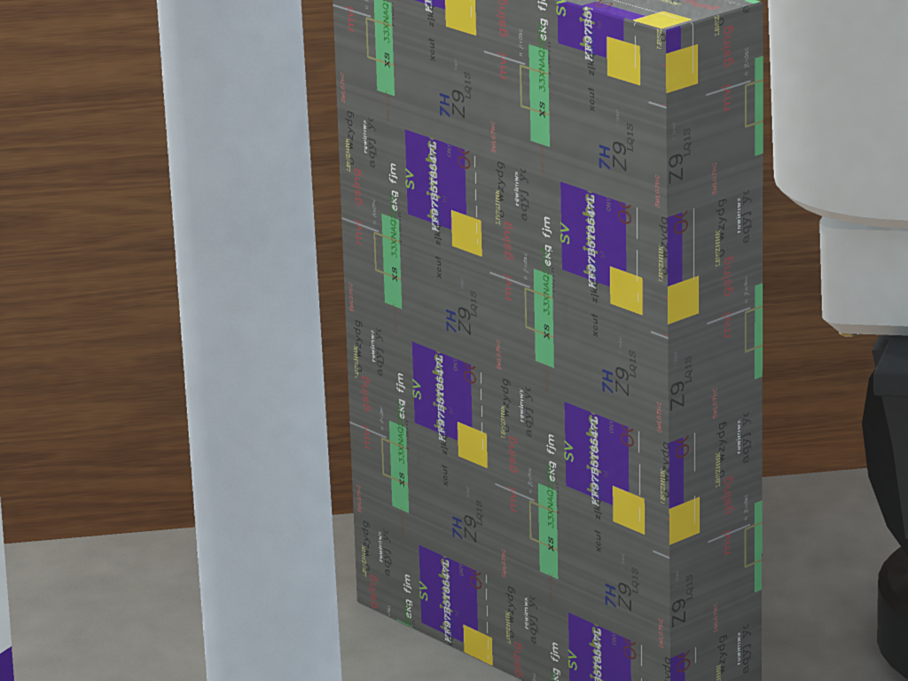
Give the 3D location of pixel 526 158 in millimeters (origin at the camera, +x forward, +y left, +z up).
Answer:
(1557, -29, 74)

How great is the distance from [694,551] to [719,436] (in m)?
0.048

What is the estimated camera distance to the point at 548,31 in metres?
1.526

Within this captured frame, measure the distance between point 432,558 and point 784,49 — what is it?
810 mm

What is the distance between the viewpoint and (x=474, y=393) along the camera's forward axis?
63.92 inches

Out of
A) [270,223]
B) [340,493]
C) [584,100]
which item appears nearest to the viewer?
[270,223]

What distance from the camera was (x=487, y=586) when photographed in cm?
165.3

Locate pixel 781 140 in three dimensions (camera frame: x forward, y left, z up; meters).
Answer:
(0.899, -0.077, 0.047)

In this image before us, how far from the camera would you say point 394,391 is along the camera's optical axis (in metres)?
1.666

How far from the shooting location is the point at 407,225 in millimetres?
1628

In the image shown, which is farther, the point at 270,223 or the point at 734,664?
the point at 734,664

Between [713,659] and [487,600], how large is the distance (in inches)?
4.54

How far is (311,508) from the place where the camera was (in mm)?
1218

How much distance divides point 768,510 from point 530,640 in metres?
0.212

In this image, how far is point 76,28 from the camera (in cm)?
179.3

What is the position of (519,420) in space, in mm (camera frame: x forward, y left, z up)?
(1606, -27, -34)

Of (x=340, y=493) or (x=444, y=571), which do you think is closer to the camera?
(x=444, y=571)

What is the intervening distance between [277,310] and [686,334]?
1.207ft

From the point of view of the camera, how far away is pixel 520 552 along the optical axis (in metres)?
1.629

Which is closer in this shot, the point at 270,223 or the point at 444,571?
the point at 270,223

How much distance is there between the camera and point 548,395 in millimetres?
1587

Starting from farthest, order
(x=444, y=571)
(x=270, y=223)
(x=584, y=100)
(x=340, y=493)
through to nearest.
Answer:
1. (x=340, y=493)
2. (x=444, y=571)
3. (x=584, y=100)
4. (x=270, y=223)

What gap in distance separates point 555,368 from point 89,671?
25.8 cm
